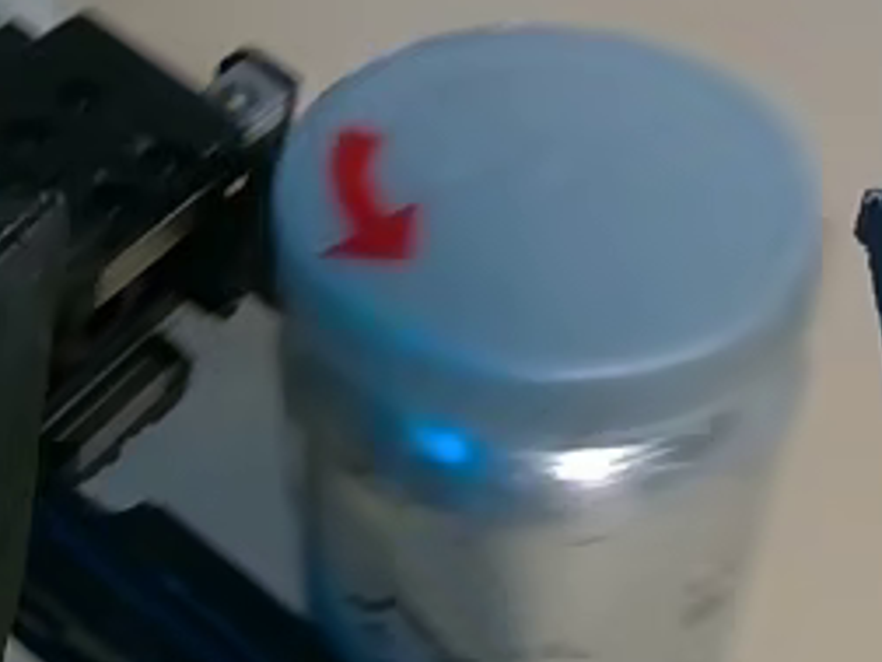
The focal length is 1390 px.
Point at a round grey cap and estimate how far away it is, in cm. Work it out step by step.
Pixel: (551, 229)
Edge pixels: (278, 236), (817, 236)
Size in pixels = 817 - 278 = 539 px
Physical size ≈ 4.8 cm
Distance = focal length · physical size / size in pixels = 1390 · 4.8 / 539 = 12.4 cm
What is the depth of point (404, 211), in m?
0.13
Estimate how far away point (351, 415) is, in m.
0.12
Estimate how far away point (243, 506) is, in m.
0.30
